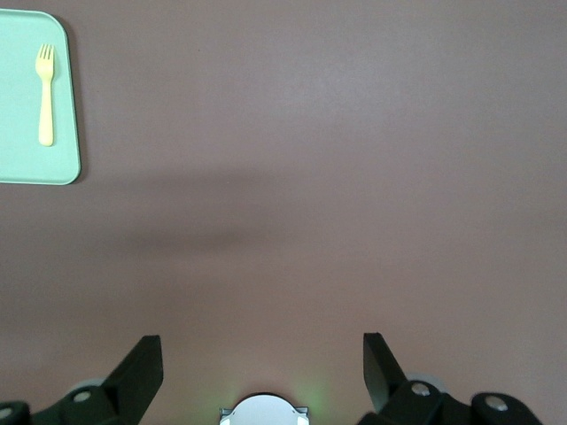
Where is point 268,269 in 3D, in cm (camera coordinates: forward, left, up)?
(64.1, 3.1, -10.4)

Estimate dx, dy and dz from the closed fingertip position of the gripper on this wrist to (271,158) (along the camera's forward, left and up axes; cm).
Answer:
(42.4, 1.4, 15.4)

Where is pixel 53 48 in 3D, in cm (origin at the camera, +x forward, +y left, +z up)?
(53.4, 36.5, 26.1)

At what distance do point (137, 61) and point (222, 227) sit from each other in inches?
12.02

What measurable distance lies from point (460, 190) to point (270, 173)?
1.111 feet

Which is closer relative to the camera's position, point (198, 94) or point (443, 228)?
point (198, 94)

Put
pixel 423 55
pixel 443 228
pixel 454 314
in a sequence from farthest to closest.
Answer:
pixel 454 314, pixel 443 228, pixel 423 55

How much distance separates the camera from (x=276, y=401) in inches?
27.33

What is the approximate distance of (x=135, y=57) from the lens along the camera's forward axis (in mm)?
542

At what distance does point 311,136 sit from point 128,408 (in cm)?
51.2

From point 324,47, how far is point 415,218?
33.2cm

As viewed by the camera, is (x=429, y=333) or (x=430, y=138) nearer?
(x=430, y=138)

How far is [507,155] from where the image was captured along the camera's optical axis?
0.593m

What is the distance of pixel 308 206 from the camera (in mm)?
611

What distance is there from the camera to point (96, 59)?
54.2 cm

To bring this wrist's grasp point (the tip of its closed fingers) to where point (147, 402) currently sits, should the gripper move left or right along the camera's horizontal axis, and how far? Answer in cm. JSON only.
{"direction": "left", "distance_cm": 4.2}

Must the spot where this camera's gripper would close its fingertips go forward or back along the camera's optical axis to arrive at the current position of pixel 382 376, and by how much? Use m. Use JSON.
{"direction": "back", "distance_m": 0.048}

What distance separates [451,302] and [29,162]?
80.9cm

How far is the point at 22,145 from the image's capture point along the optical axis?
57.2 centimetres

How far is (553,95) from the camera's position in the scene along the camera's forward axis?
56.7 cm

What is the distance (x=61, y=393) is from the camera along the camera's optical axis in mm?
705

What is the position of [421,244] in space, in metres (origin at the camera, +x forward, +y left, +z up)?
(0.634, -0.251, -0.057)

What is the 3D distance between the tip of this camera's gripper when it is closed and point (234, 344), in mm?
563

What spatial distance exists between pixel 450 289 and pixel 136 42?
2.310 ft

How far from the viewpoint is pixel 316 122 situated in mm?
574

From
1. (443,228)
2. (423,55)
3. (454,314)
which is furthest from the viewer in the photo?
(454,314)
